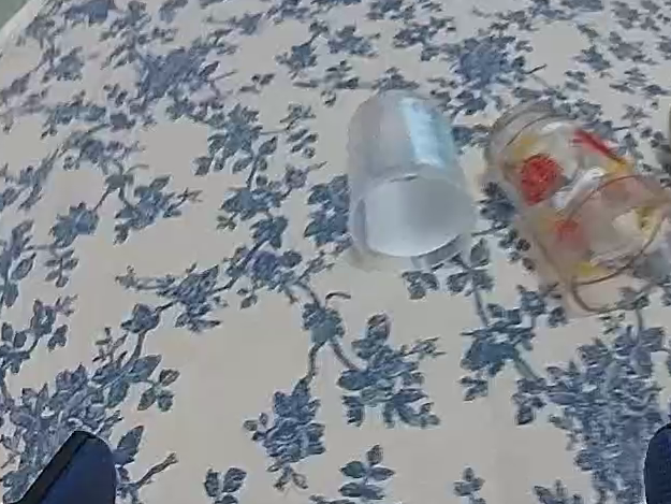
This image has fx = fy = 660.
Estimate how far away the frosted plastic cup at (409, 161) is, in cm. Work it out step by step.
Actual size ≈ 8.9 cm
Opposite edges: (408, 92), (413, 268)
Size in pixels = √((413 − 408)² + (268 − 92)²) = 176 px
Depth = focal length × actual size ÷ size in pixels = 660 × 8.9 ÷ 176 = 33.4 cm
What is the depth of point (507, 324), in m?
0.29
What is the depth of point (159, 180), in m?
0.37
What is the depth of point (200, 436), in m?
0.25
